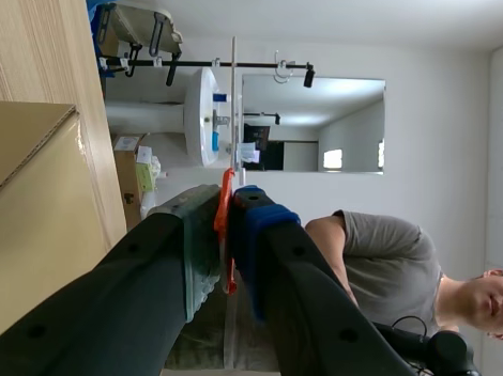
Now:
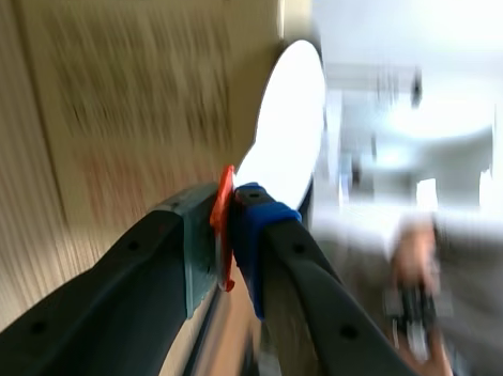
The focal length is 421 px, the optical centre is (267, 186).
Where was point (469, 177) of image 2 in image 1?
[368, 135]
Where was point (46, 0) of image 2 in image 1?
out of view
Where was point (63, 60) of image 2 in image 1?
out of view
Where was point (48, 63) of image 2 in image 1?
out of view
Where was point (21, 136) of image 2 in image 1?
out of view
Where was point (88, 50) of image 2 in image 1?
out of view
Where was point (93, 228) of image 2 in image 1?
out of view
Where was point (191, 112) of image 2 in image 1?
out of view
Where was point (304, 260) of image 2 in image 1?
on the gripper
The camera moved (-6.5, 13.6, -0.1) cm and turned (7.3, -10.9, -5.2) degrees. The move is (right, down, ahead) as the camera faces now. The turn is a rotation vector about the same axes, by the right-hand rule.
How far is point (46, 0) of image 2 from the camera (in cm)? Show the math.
Match in image 1: out of view, so can't triangulate
Depth ≈ 15.1 cm
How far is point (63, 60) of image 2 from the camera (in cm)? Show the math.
Match in image 1: out of view, so can't triangulate
Depth ≈ 16.0 cm
